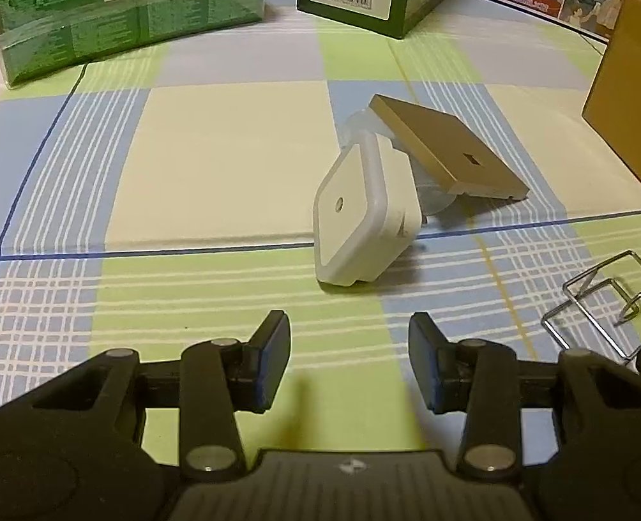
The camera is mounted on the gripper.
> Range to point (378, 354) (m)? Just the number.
0.221
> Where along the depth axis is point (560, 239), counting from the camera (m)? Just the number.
0.278
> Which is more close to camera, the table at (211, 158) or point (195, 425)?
point (195, 425)
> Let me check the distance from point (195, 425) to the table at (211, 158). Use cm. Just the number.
25.1
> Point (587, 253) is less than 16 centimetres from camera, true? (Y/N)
N.
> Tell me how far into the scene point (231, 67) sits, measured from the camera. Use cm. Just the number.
37.8
